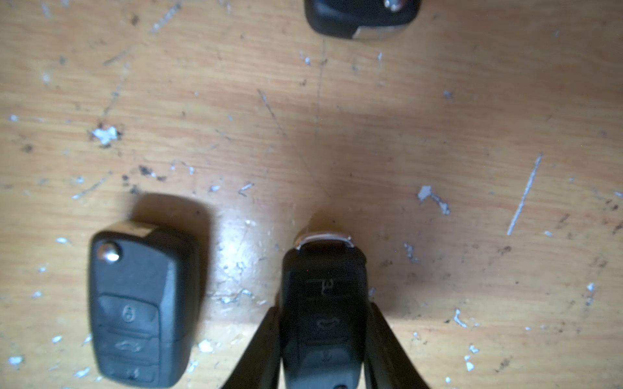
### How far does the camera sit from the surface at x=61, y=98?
approximately 7.1 cm

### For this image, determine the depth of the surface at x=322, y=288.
approximately 7.5 cm

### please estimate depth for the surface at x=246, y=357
approximately 6.9 cm

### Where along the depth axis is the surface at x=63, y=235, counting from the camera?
approximately 8.2 cm

